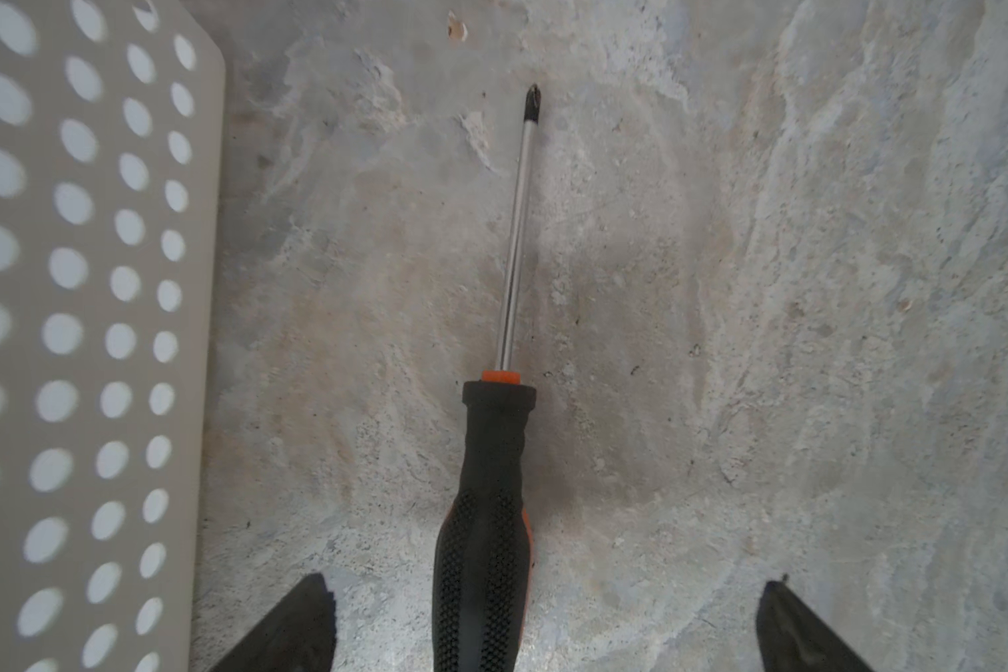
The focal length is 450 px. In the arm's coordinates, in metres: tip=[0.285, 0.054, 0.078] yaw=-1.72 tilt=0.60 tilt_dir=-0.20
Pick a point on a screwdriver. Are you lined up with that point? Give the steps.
Screwdriver: at (486, 579)
Where the gripper would land if lowered straight down: (567, 512)
Offset right in the image ≈ -0.025 m
Offset up in the image ≈ -0.012 m
Image right, in the arm's axes = (cos(yaw), sin(yaw)) = (cos(-1.72), sin(-1.72)) = (-0.149, -0.989)
Image up, in the arm's axes = (-sin(yaw), cos(yaw)) = (0.989, -0.149)
Move = offset right * image right + offset up * image up = -0.025 * (-0.149, -0.989) + (-0.012) * (0.989, -0.149) = (-0.008, 0.027) m
Target = tip + move = (0.285, 0.054) + (-0.008, 0.027) = (0.277, 0.081) m
Length of the move = sqrt((-0.008)^2 + 0.027^2) = 0.028 m
Lined up (within 0.02 m)? 0.028 >= 0.02, so no
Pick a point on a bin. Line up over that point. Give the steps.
Bin: at (48, 336)
Where the gripper would land if lowered straight down: (567, 512)
Offset right in the image ≈ -0.122 m
Offset up in the image ≈ 0.049 m
Image right, in the arm's axes = (cos(yaw), sin(yaw)) = (cos(-1.72), sin(-1.72)) = (-0.149, -0.989)
Image up, in the arm's axes = (-sin(yaw), cos(yaw)) = (0.989, -0.149)
Move = offset right * image right + offset up * image up = -0.122 * (-0.149, -0.989) + 0.049 * (0.989, -0.149) = (0.067, 0.113) m
Target = tip + move = (0.285, 0.054) + (0.067, 0.113) = (0.352, 0.167) m
Length of the move = sqrt(0.067^2 + 0.113^2) = 0.131 m
Lined up to begin with (within 0.02 m)? 0.131 >= 0.02, so no
